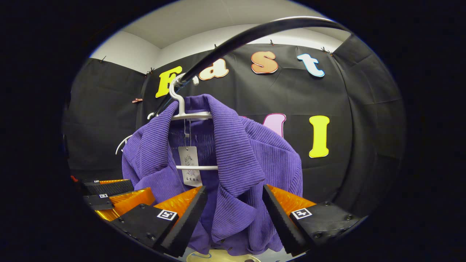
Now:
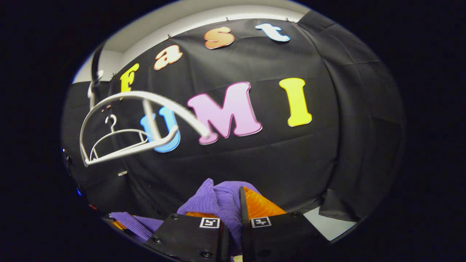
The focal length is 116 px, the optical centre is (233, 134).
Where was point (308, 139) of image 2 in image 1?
[322, 169]
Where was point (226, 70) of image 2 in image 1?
[267, 98]
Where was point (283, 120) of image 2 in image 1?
[306, 152]
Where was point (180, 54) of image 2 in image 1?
[227, 70]
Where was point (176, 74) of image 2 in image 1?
[221, 89]
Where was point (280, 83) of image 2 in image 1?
[310, 119]
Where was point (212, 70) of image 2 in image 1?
[255, 95]
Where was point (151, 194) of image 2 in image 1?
hidden
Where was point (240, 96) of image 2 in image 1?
[276, 127]
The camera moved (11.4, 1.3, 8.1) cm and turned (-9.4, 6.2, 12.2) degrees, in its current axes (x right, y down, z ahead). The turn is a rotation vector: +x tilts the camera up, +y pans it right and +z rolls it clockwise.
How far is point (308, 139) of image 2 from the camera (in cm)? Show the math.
In image 1: (322, 169)
Lens distortion: too large to triangulate
Estimated depth ≈ 57.3 cm
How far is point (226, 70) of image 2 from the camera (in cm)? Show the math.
In image 1: (267, 98)
Lens distortion: too large to triangulate
Estimated depth ≈ 54.2 cm
